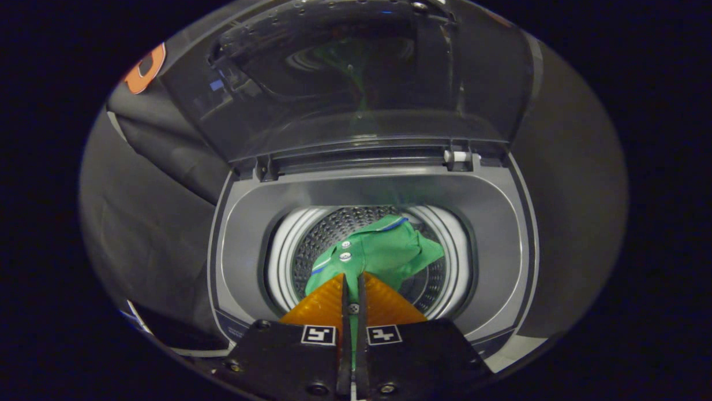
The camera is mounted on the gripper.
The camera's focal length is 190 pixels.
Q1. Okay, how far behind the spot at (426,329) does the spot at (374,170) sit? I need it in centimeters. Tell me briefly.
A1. Something like 12.0 centimetres.

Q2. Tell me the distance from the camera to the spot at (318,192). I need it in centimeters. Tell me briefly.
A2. Around 21.5 centimetres.

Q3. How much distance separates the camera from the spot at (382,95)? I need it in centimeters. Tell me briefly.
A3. Estimated at 12.5 centimetres.

